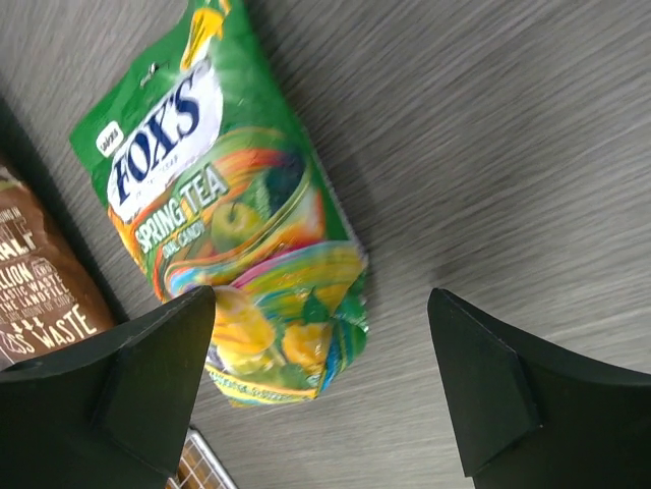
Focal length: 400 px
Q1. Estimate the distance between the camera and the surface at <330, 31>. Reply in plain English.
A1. Around 5.2 inches.

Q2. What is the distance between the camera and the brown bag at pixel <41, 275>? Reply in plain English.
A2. 8.5 inches.

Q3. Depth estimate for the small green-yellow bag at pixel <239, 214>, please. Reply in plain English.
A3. Somewhere near 5.1 inches.

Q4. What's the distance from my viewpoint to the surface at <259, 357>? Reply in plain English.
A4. Estimated at 6.1 inches.

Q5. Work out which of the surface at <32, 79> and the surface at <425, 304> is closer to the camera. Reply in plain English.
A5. Looks like the surface at <425, 304>.

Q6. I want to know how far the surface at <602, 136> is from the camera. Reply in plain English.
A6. Maybe 4.5 inches.

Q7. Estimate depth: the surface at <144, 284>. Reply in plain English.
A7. It's about 9.2 inches away.

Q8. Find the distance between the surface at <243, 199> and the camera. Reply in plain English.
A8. It's roughly 5.0 inches from the lens.

